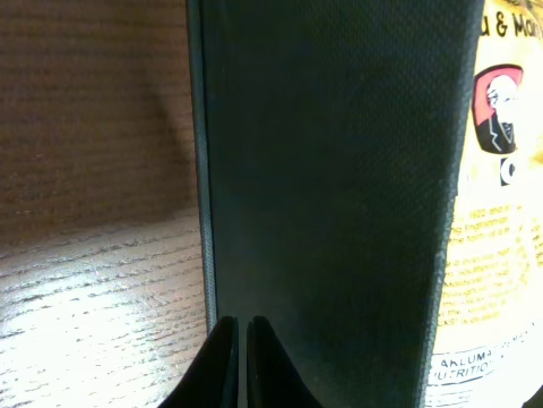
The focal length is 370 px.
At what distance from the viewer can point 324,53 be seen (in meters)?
0.06

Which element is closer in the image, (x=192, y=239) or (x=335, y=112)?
(x=335, y=112)

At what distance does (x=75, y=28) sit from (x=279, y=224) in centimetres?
7.1

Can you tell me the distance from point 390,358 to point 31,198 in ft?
0.30

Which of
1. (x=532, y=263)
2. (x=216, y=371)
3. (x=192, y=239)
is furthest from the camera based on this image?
(x=192, y=239)

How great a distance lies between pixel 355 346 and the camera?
0.242ft

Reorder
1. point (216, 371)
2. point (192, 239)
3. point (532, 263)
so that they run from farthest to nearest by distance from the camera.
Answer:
point (192, 239) → point (532, 263) → point (216, 371)

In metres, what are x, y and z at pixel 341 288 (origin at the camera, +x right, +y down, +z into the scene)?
(0.013, 0.016, 0.073)

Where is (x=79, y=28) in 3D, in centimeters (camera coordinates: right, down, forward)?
(-4.9, -4.4, 8.9)

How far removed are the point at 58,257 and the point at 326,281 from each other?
7.5 cm

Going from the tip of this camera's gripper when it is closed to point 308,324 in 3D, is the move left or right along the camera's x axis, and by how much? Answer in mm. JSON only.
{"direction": "right", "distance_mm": 17}

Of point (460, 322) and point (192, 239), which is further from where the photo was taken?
point (192, 239)

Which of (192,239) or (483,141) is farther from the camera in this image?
(192,239)

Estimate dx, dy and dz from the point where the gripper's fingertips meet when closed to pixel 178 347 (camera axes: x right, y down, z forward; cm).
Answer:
(-2.5, 1.8, 3.5)

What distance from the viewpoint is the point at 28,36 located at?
83 mm

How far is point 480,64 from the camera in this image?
7.1 cm

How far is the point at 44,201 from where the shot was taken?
93 mm

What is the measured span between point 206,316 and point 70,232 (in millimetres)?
57

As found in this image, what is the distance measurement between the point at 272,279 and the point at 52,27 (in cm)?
8.2

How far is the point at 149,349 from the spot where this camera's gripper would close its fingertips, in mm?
47

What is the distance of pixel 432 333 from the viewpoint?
0.07 m

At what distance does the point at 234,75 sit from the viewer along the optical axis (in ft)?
0.29

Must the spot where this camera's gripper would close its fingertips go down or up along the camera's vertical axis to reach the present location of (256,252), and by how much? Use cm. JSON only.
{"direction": "up", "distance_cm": 2.2}

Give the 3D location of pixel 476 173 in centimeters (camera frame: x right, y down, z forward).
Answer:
(4.0, -0.6, 7.5)

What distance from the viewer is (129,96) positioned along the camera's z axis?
100 mm

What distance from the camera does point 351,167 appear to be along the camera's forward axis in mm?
65
